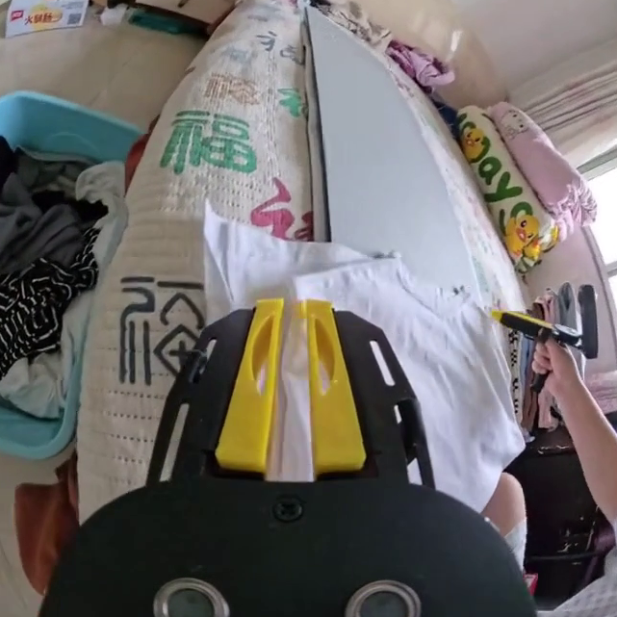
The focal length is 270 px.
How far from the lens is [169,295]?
0.532 feet

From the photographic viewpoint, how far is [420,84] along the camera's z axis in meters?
1.25

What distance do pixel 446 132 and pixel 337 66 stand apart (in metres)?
1.07

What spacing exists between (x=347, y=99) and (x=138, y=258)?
1.529ft

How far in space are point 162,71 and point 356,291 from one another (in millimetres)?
1189

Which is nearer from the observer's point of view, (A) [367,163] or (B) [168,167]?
(B) [168,167]

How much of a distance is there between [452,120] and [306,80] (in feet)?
5.10

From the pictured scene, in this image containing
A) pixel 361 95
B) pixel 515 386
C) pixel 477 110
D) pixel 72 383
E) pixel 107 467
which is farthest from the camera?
pixel 477 110

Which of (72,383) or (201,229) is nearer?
(201,229)

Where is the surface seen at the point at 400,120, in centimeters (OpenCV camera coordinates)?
(24.9, -48.7, 58.0)

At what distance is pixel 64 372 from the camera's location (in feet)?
0.97

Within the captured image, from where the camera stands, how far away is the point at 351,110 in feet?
1.29

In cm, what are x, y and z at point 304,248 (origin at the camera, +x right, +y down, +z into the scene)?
(-0.3, -5.2, 23.2)

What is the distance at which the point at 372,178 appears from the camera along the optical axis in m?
0.35

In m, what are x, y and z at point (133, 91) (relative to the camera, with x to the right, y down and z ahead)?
(-0.605, -0.749, 0.620)

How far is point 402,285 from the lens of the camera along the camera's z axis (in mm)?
297

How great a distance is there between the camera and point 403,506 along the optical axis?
0.05 meters

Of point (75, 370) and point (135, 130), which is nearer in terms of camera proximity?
point (75, 370)

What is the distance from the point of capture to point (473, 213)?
0.80m

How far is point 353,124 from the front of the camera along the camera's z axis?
14.65 inches

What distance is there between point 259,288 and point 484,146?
165.6cm

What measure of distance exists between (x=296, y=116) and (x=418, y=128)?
590mm

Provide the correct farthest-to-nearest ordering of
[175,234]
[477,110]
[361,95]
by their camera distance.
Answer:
[477,110] > [361,95] > [175,234]
